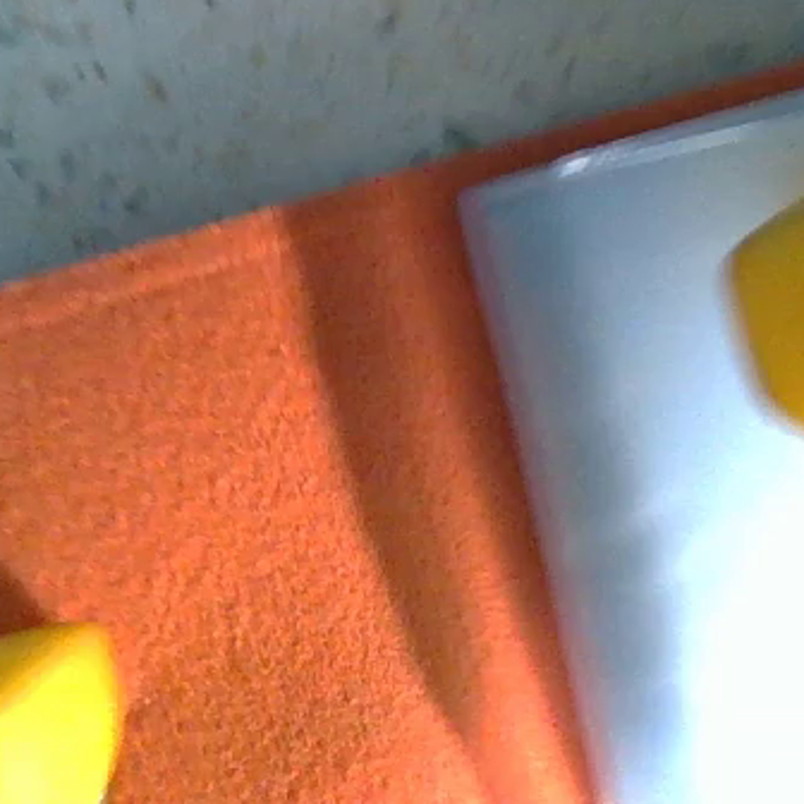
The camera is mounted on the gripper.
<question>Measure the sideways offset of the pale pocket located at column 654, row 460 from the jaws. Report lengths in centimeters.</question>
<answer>2.5 cm to the right</answer>
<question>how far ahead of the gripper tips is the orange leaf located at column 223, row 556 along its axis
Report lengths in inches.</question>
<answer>0.8 in</answer>
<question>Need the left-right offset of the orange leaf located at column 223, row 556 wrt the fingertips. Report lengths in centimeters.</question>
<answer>3.0 cm to the left</answer>
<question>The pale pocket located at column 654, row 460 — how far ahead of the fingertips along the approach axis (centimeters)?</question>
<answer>4.0 cm</answer>
